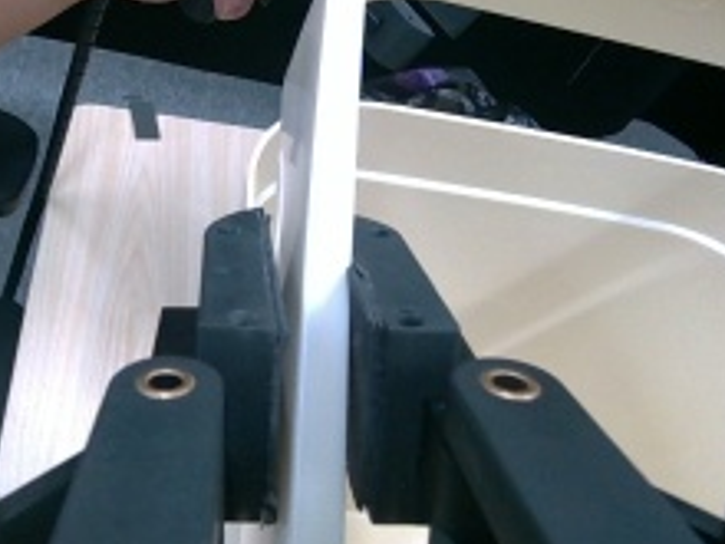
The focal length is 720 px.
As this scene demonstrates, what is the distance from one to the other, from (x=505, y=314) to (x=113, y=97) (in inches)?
49.80

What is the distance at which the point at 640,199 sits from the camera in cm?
22.4

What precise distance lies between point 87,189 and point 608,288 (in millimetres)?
402

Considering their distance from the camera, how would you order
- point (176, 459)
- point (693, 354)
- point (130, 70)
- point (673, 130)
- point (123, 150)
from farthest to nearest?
point (673, 130) > point (130, 70) > point (123, 150) > point (693, 354) > point (176, 459)

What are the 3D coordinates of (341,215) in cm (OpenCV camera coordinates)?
(-0.3, -0.7, 9.6)

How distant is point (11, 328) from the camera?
0.495m

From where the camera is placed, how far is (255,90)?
4.899 feet

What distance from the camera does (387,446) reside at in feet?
0.267

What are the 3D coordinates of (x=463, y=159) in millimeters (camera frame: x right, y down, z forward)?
(27, -32, 208)

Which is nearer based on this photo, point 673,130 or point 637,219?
point 637,219

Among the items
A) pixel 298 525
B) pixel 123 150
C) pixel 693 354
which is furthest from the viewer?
pixel 123 150

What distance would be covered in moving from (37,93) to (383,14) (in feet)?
4.335

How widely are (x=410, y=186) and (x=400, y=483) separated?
137 millimetres

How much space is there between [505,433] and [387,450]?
18mm

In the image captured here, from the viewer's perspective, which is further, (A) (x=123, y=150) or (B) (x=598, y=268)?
(A) (x=123, y=150)

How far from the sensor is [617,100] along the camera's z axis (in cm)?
168.2

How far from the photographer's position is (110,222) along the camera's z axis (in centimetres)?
50.9

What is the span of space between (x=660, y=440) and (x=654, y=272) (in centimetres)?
5.8

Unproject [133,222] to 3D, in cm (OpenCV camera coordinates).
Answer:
(-17.1, -3.7, 51.6)

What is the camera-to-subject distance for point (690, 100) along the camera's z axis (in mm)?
1758

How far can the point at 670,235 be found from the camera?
0.232m

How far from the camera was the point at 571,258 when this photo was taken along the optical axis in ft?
0.773

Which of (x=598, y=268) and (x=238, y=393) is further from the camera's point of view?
(x=598, y=268)
